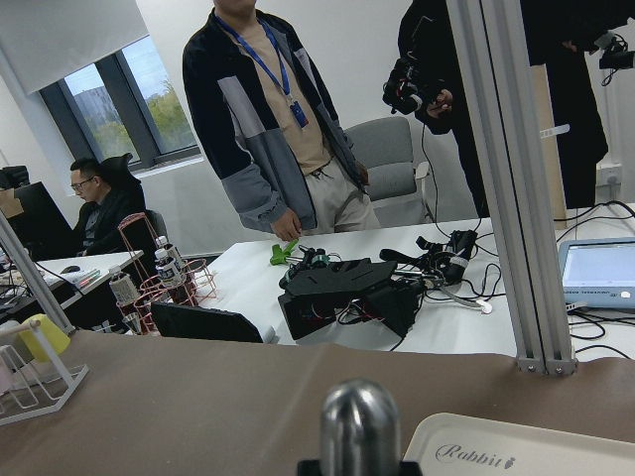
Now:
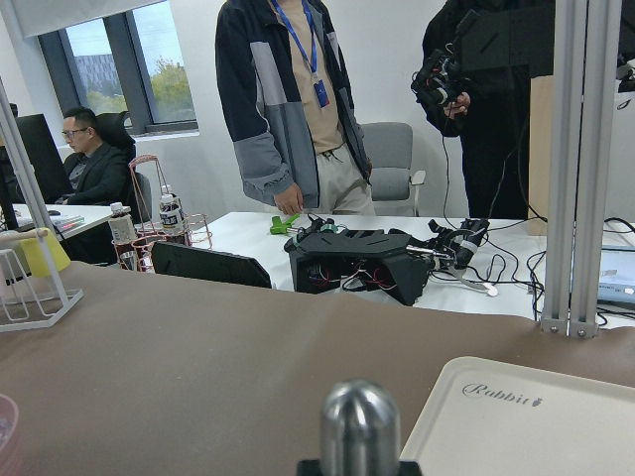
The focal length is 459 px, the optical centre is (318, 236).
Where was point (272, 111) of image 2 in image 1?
[252, 142]
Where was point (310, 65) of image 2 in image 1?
[282, 89]
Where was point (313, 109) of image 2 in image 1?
[293, 132]
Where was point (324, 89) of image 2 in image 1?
[301, 109]
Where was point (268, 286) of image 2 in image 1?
[258, 339]
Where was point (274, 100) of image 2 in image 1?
[252, 131]
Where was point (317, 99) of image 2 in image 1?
[296, 121]
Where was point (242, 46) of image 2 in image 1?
[210, 84]
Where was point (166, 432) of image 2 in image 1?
out of view
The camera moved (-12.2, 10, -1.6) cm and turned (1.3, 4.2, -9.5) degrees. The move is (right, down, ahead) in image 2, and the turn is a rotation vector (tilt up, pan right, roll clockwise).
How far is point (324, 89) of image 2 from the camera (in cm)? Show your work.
Match in image 1: (301, 109)
Lens distortion: small
Corrected for the turn = (301, 109) rotated by (-1.3, -4.2, 9.5) degrees = (288, 116)
Parallax in x = 288 - 324 = -36 px
Pixels from centre = 288 - 318 = -30 px
Depth = (focal length × move right - pixels from centre × move ahead) / parallax = (459 × (-12.2) - (-30) × (-1.6)) / (-36) = (-5599.8 - 48) / (-36) = -5647.8 / (-36) = 156.9 cm
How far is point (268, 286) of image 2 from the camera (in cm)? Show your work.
Match in image 1: (258, 339)
Lens distortion: small
Corrected for the turn = (258, 339) rotated by (-1.3, -4.2, 9.5) degrees = (206, 337)
Parallax in x = 206 - 268 = -62 px
Pixels from centre = 206 - 318 = -112 px
Depth = (focal length × move right - pixels from centre × move ahead) / parallax = (459 × (-12.2) - (-112) × (-1.6)) / (-62) = (-5599.8 - 179.2) / (-62) = -5779 / (-62) = 93.2 cm
